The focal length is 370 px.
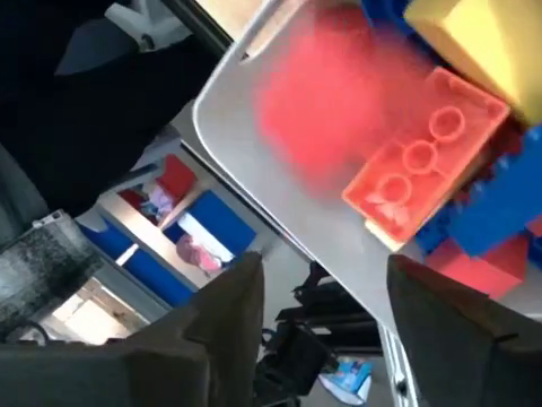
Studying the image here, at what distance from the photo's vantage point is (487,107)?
129 mm

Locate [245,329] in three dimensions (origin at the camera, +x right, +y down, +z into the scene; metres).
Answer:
(-0.005, 0.028, 0.081)

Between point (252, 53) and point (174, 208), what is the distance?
2.119 meters

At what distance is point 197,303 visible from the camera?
0.074m

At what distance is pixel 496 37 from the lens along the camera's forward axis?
0.105 meters

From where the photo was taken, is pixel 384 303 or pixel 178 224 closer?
pixel 384 303

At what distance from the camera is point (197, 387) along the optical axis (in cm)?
5.4

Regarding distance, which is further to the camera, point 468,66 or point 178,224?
point 178,224

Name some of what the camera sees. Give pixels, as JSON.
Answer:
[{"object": "blurred red brick", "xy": [316, 96]}]

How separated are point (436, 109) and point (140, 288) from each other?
81.25 inches

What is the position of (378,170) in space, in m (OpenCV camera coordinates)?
(0.048, -0.015, 0.159)

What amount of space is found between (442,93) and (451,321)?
0.100 m

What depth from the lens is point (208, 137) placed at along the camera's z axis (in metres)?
0.176

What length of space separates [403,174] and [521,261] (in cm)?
8.1

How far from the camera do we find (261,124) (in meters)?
0.183

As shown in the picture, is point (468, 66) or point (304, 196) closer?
point (468, 66)

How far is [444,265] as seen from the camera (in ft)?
0.607

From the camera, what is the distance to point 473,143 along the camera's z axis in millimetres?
133
